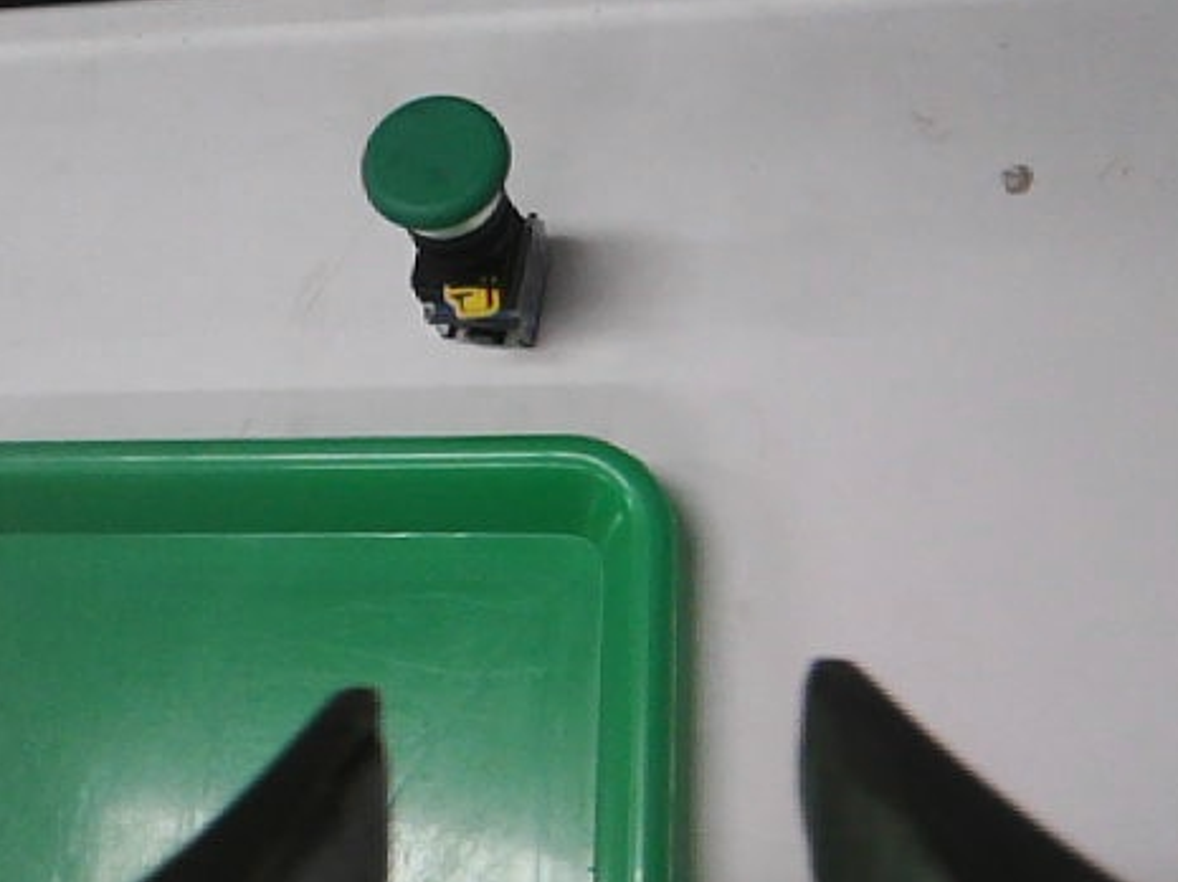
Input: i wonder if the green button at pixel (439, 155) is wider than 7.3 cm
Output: Nope.
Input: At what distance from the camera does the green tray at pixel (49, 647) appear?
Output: Roughly 35.9 cm.
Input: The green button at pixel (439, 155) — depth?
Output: It's roughly 31.4 cm from the lens.
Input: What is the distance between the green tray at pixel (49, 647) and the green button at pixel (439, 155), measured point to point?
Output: They're about 18.1 cm apart.
